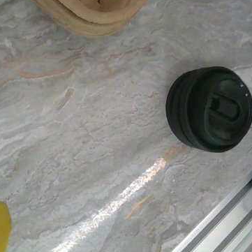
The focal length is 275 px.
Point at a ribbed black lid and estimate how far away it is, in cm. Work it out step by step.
Location: (209, 109)
Endpoints: (209, 67), (209, 151)
Apparent size = 151 - 67 = 84 px
Actual size ≈ 8.6 cm
Distance = focal length × actual size / apparent size = 275 × 8.6 / 84 = 28.2 cm
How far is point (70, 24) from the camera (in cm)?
21.1
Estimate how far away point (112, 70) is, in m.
0.280
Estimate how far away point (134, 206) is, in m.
0.282
